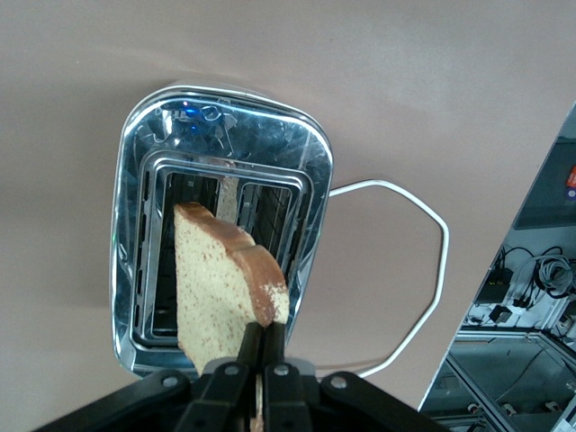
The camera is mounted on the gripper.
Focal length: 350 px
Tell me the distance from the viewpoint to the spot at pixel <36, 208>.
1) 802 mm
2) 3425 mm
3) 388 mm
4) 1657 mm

3) 388 mm

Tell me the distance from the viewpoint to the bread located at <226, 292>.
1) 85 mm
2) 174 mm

2) 174 mm

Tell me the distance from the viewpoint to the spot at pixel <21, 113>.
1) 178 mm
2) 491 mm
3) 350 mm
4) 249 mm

3) 350 mm

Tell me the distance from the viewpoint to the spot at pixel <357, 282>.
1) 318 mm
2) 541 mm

2) 541 mm

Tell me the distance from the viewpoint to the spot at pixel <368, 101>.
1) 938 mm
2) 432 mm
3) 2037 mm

2) 432 mm

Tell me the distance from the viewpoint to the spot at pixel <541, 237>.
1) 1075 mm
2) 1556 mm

2) 1556 mm

